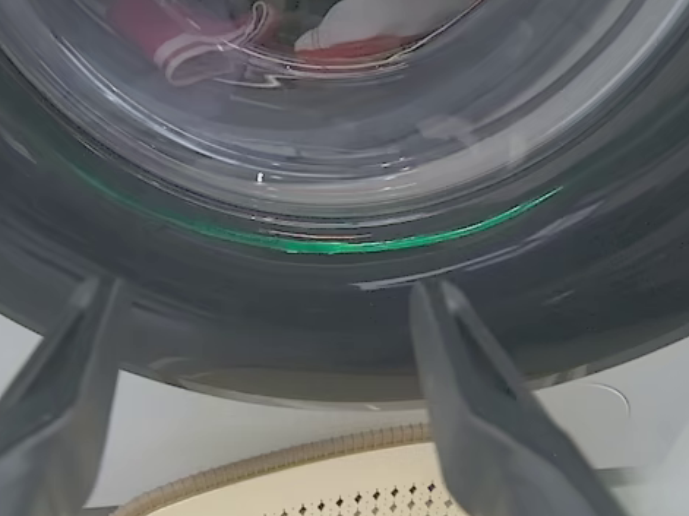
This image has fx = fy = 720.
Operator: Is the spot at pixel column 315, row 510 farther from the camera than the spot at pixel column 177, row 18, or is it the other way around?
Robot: spot at pixel column 315, row 510
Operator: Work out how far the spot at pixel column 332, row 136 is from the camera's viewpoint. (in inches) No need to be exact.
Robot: 13
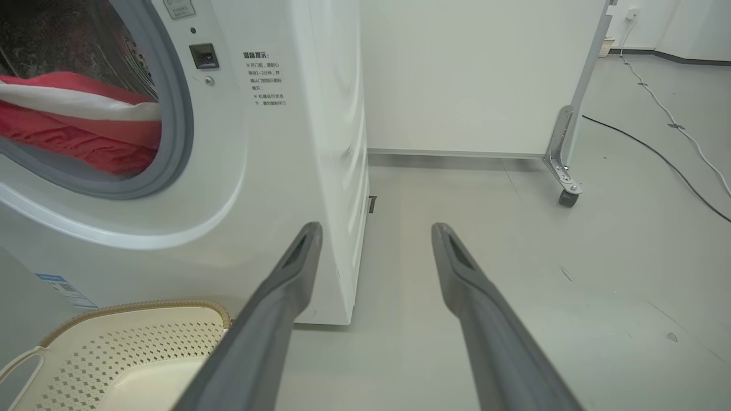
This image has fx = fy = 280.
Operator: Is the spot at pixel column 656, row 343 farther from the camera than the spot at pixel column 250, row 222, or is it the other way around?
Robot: spot at pixel column 656, row 343
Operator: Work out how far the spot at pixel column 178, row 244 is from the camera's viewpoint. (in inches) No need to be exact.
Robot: 14
